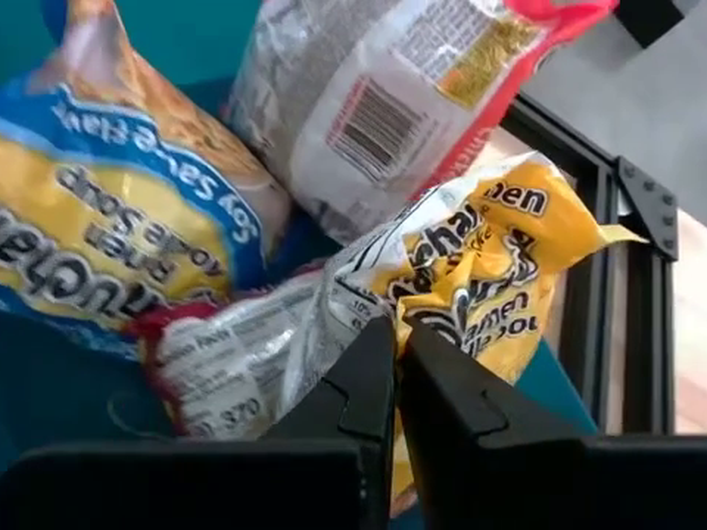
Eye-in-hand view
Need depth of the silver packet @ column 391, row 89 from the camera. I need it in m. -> About 0.153 m.
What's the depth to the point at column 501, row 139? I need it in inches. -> About 12.8 in.
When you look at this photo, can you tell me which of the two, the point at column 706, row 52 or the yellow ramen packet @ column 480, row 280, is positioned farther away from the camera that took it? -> The point at column 706, row 52.
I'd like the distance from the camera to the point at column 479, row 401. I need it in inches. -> About 2.6 in.
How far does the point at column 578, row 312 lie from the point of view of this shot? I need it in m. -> About 0.285 m.
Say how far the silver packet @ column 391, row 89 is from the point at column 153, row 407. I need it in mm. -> About 140 mm.
